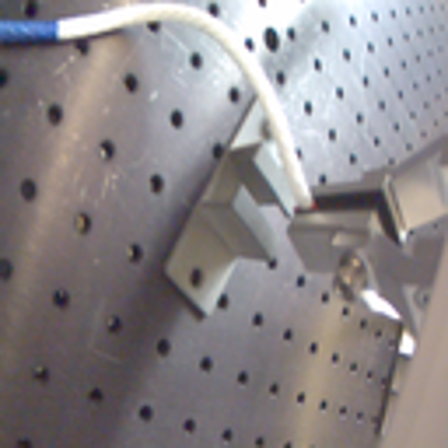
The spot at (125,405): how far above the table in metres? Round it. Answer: around 0.00 m
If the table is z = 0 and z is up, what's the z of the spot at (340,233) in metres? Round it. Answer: around 0.07 m
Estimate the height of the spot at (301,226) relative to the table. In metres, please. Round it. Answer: around 0.06 m
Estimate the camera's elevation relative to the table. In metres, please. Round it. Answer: around 0.15 m
